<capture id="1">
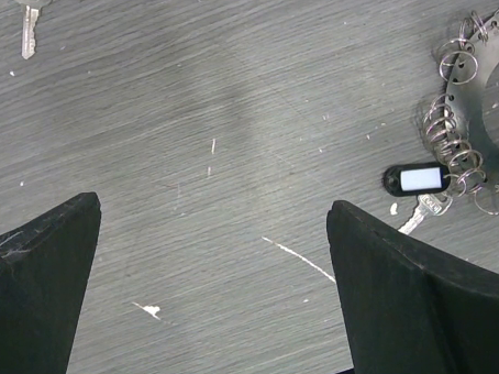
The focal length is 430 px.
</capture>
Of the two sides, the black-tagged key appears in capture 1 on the right.
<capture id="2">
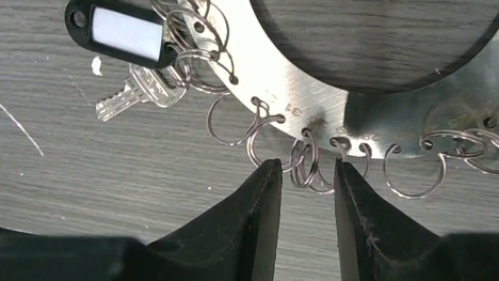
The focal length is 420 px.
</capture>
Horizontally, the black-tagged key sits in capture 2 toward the left.
